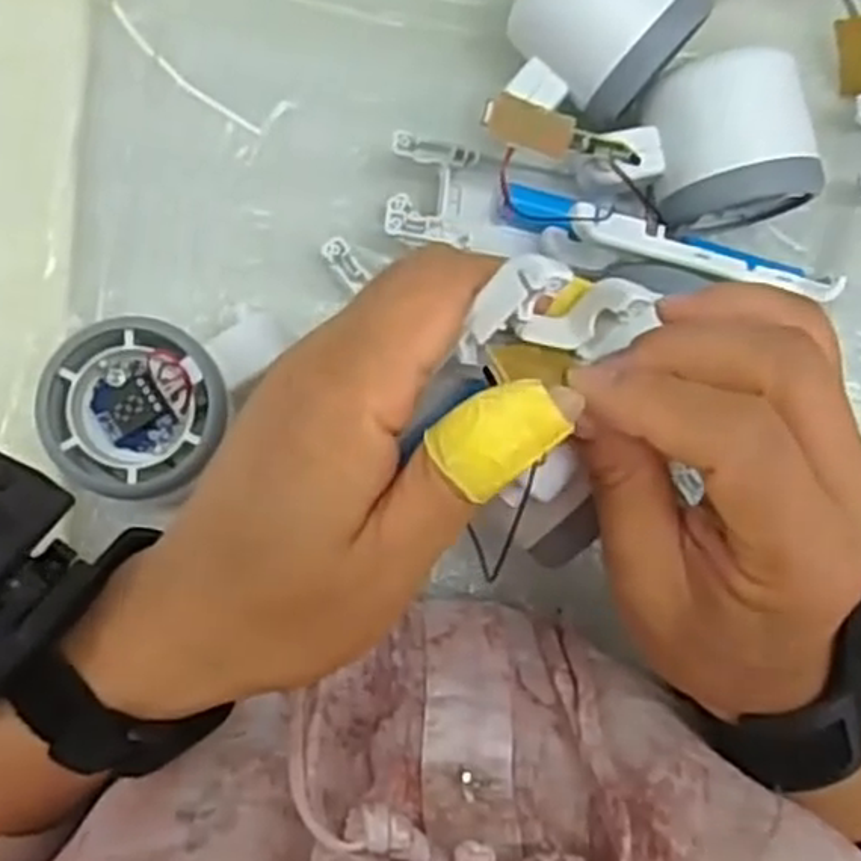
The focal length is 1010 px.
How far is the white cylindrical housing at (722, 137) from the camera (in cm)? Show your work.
Opposite edges: (653, 191), (822, 164)
Physical size ~ 6.3 cm
Apparent size = sqrt((822 - 653)**2 + (191 - 164)**2) = 171 px
Depth = focal length * physical size / apparent size = 1010 * 6.3 / 171 = 37.2 cm
